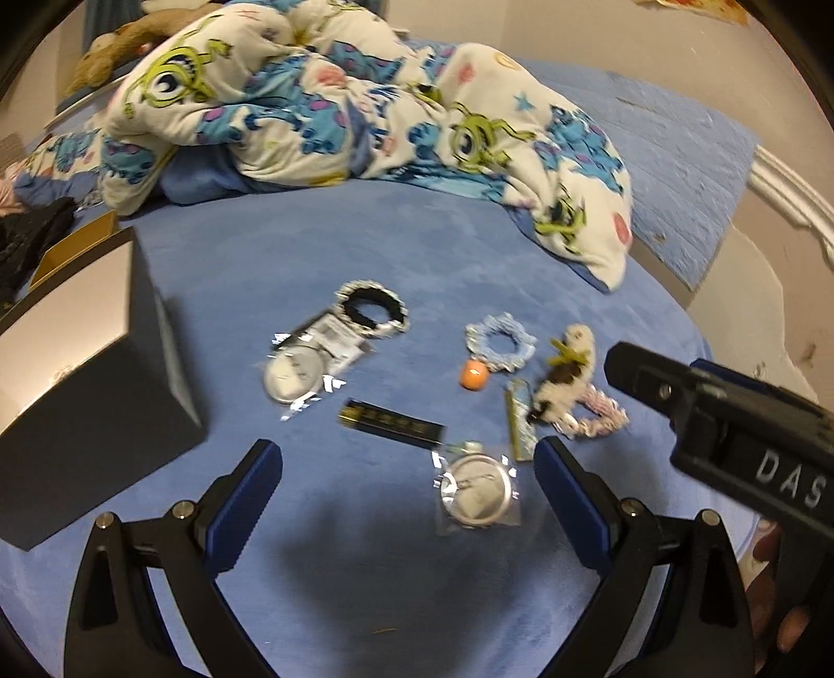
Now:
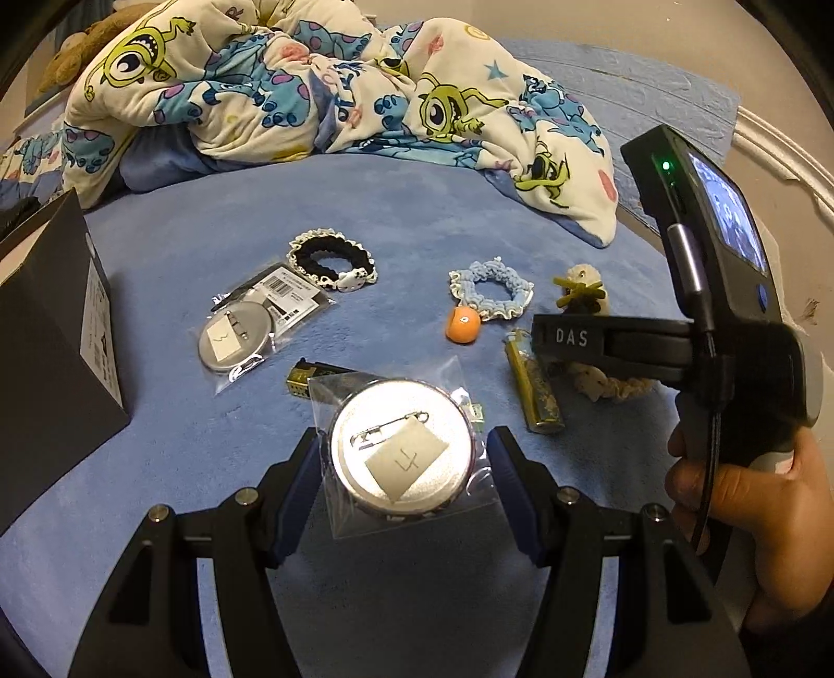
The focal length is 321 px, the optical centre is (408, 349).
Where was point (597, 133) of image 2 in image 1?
[619, 168]
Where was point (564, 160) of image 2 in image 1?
[581, 205]
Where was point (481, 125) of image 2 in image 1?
[508, 160]
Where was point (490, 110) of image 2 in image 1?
[517, 143]
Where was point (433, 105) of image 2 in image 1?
[463, 134]
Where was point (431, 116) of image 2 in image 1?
[461, 146]
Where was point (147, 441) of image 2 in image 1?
[223, 455]
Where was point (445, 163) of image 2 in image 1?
[473, 196]
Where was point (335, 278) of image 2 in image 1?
[375, 327]
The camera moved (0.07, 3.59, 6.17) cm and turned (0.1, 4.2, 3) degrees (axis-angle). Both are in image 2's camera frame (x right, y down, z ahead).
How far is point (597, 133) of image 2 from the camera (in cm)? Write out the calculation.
Same point in image 1: (619, 168)
Lens distortion: too large to triangulate
Depth by eye ≈ 47.6 cm
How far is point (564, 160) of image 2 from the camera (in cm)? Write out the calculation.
Same point in image 1: (581, 205)
Lens distortion: too large to triangulate
Depth by eye ≈ 35.4 cm
